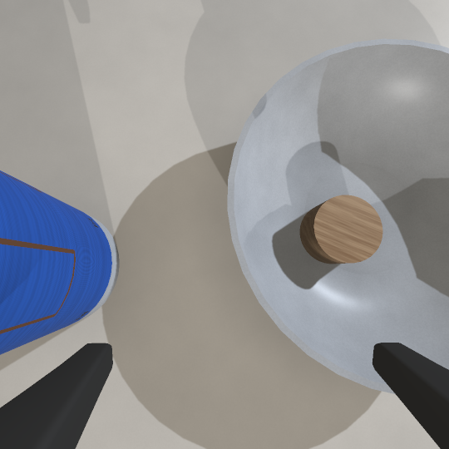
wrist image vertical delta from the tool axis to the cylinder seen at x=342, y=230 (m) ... up by 0.022
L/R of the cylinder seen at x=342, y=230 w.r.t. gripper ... right
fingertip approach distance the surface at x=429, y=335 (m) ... 0.063
